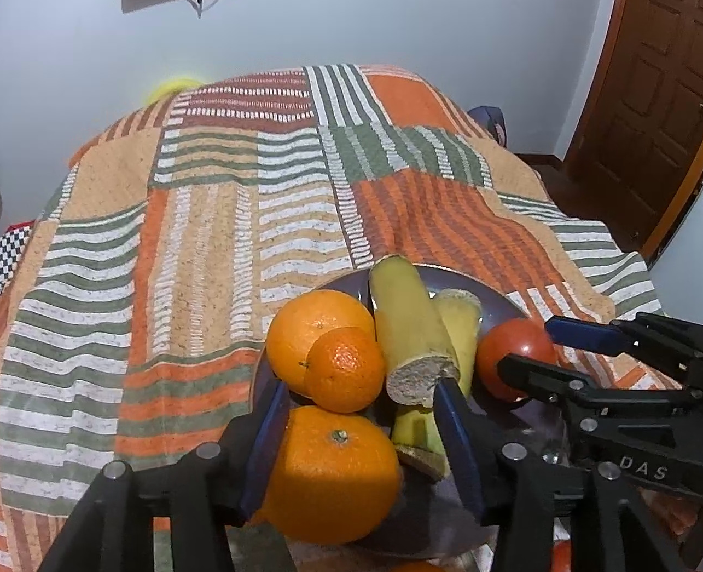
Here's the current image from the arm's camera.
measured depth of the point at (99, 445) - 15.2 cm
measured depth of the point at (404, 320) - 15.9 cm
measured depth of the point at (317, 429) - 12.9 cm
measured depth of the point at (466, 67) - 121.4 cm
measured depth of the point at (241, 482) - 6.8 cm
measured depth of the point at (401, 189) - 32.3 cm
